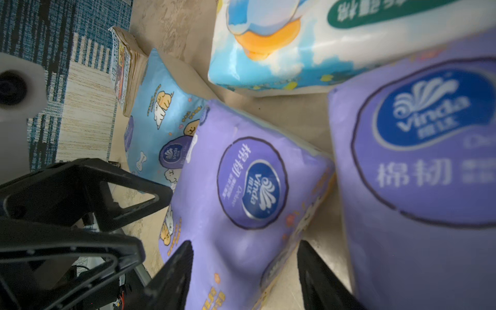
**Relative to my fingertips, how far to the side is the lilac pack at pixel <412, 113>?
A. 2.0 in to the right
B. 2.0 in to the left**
A

